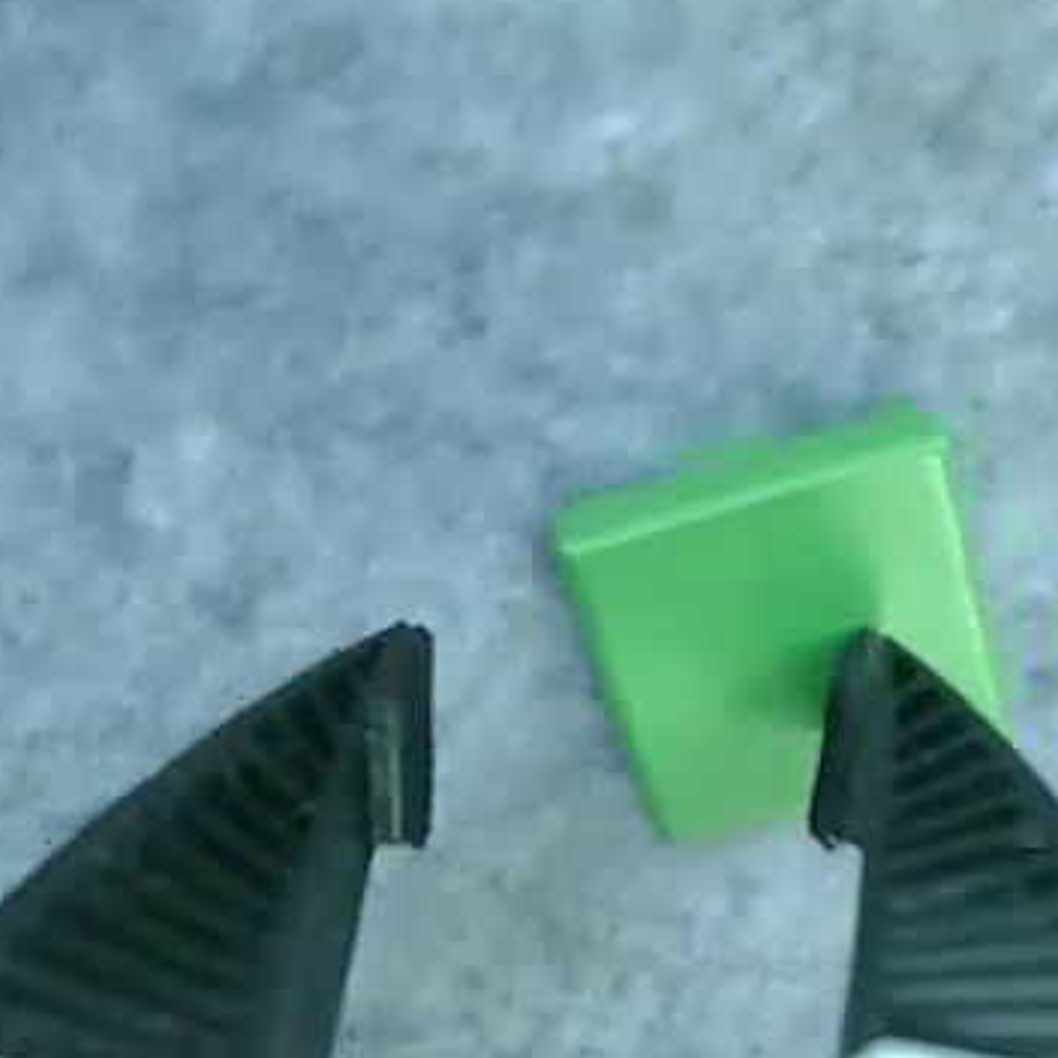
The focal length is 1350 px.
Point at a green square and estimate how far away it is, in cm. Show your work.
Pixel: (719, 578)
Opposite edges: (606, 689), (970, 564)
Size in the image = sqrt((970 - 606)^2 + (689 - 564)^2) = 385 px
Physical size ≈ 3.4 cm
Depth = focal length * physical size / size in the image = 1350 * 3.4 / 385 = 11.9 cm
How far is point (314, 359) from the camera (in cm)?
11.9
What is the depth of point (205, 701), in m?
0.131
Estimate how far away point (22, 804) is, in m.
0.135
